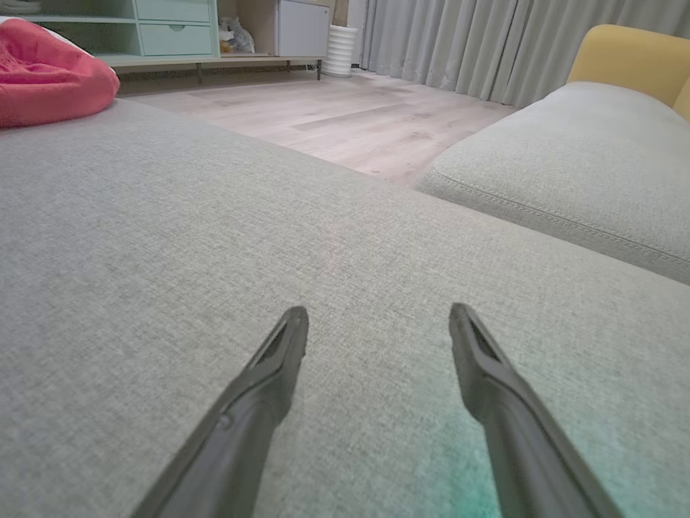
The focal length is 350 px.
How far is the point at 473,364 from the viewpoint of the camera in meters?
0.08

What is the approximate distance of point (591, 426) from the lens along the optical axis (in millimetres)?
100

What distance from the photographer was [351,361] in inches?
4.55

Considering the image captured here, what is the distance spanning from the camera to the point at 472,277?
16.7 cm

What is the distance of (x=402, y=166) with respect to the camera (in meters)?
1.45

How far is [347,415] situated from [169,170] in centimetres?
20.6

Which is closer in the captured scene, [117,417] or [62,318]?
[117,417]

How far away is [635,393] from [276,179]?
0.23 m

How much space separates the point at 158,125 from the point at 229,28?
2465 mm

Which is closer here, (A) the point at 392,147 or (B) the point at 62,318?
(B) the point at 62,318

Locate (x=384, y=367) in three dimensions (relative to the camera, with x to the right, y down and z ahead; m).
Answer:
(0.013, 0.036, 0.114)

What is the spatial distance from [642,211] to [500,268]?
31.7 cm

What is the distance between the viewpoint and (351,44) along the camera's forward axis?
302.7cm

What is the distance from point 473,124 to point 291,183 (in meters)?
2.35

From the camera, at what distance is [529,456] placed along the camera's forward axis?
0.188 ft

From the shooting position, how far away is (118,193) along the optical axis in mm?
204

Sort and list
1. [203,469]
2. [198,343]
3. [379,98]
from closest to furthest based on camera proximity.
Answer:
[203,469] → [198,343] → [379,98]

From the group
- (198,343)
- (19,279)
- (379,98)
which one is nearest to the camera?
(198,343)

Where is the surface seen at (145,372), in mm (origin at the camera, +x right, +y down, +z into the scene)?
(-60, 34, 108)

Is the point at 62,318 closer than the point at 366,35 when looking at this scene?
Yes

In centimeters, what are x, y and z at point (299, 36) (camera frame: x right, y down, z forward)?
(-30.5, -150.9, 253.7)

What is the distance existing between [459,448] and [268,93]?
2442 millimetres

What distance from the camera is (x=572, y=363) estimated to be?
0.12 meters
